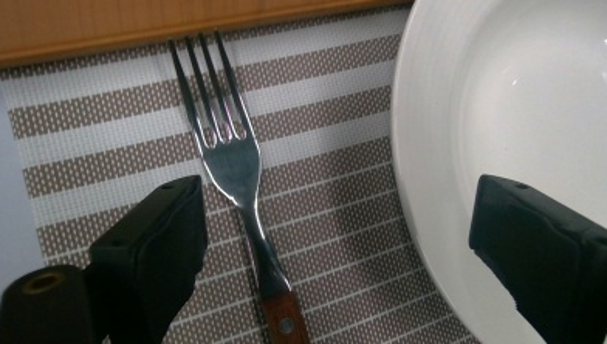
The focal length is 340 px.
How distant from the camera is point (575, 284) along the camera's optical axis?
6.4 cm

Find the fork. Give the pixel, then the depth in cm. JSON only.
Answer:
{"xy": [239, 188], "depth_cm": 13.9}

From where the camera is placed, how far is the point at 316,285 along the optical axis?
146 millimetres

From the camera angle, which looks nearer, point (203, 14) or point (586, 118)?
point (203, 14)

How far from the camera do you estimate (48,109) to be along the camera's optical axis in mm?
128

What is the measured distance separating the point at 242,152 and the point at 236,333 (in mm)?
75

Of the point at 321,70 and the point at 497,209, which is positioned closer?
the point at 497,209

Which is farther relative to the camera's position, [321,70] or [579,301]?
[321,70]

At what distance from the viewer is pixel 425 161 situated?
12.3cm

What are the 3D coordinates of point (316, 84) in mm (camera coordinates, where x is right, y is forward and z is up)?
(6, 149, 39)

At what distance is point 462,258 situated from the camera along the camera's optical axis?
0.13 metres

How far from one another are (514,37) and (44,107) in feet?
0.67

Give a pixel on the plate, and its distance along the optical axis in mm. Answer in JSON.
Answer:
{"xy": [522, 86], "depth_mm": 163}

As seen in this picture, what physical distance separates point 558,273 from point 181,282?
0.270 feet

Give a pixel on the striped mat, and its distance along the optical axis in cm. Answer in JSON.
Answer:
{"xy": [96, 118], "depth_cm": 13.1}

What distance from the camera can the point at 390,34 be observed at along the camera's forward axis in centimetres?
15.7

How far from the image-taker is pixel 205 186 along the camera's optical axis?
13.9cm

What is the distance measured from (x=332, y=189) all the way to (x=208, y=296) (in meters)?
0.07

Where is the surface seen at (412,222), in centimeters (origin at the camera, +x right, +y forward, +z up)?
(3.9, 11.8, -1.8)

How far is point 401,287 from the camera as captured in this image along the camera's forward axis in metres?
0.15
